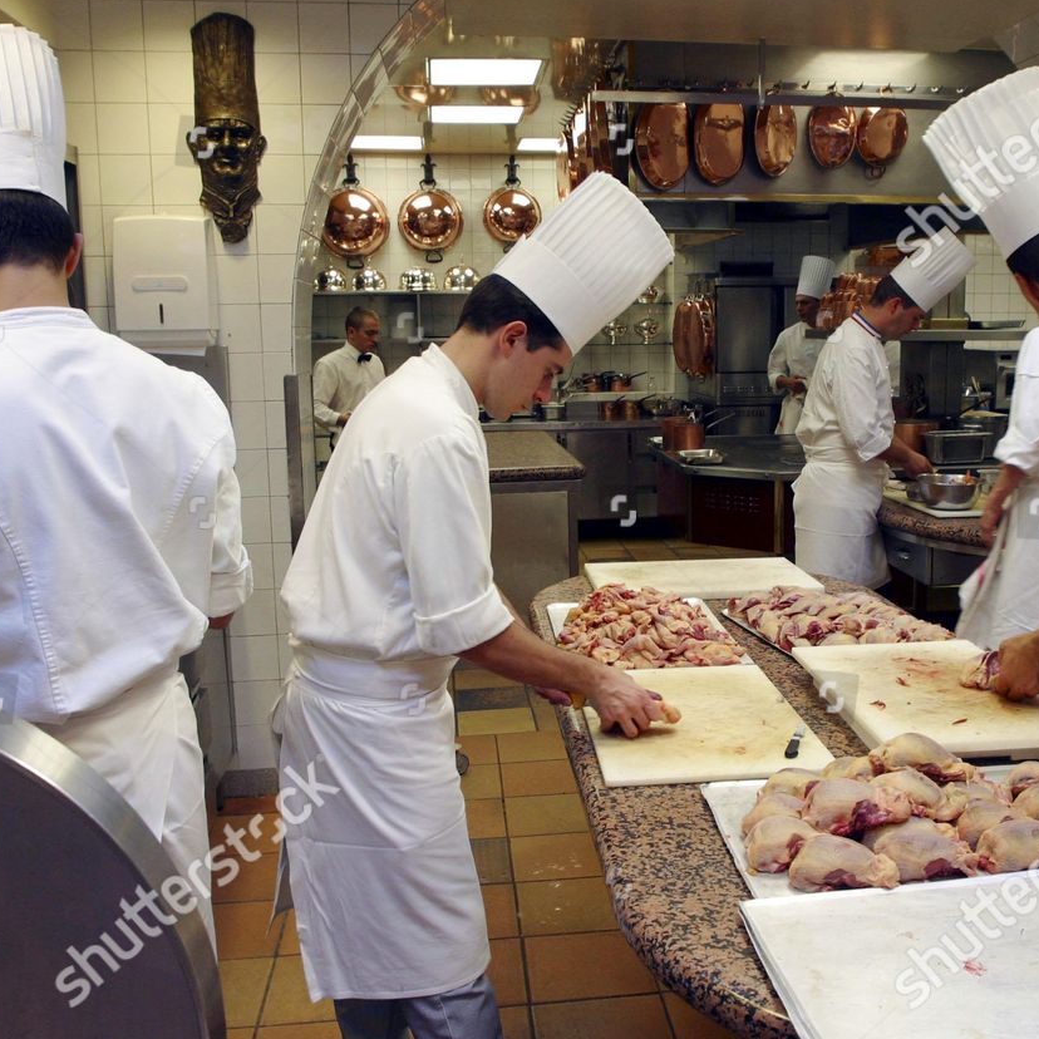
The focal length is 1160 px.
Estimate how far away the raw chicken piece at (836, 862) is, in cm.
148.7
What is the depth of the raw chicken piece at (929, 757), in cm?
181.6
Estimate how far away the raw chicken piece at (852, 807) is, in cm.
160.8
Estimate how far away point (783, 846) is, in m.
1.558
